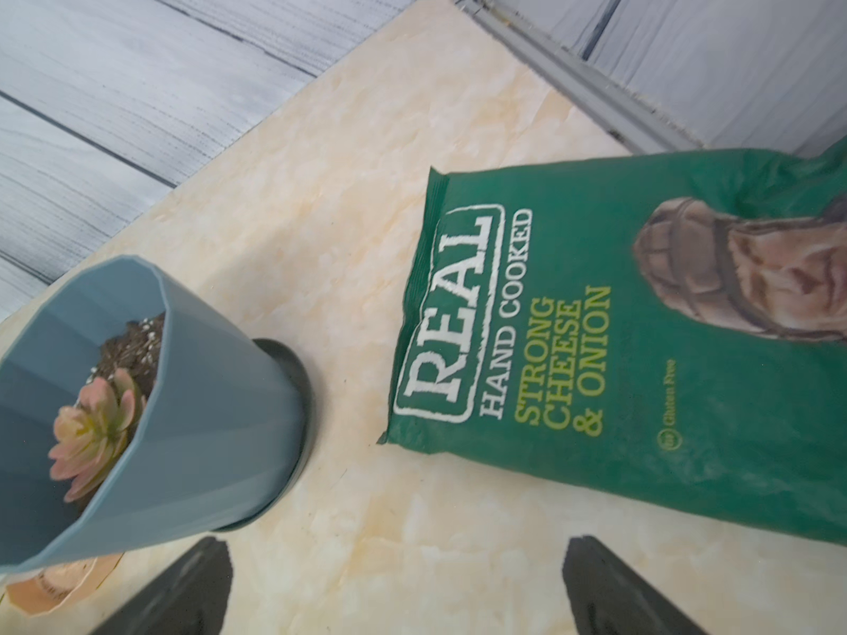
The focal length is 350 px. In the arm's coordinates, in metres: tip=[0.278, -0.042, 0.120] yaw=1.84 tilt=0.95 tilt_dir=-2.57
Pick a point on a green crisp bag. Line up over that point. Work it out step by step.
Green crisp bag: at (609, 356)
Where the gripper would land: (478, 529)
Offset right in the image: about 0.073 m
Offset up in the image: about 0.070 m
Image right, in the arm's axes = (cos(yaw), sin(yaw)) = (cos(1.84), sin(1.84)) = (-0.266, 0.964)
Image up, in the arm's axes = (-sin(yaw), cos(yaw)) = (-0.964, -0.266)
Move = offset right * image right + offset up * image up = 0.073 * (-0.266, 0.964) + 0.070 * (-0.964, -0.266) = (-0.087, 0.052) m
New position = tip + move = (0.278, -0.042) + (-0.087, 0.052) = (0.191, 0.010) m
Length of the move = sqrt((-0.087)^2 + 0.052^2) = 0.101 m
Already lined up (within 0.02 m)? 0.101 >= 0.02, so no
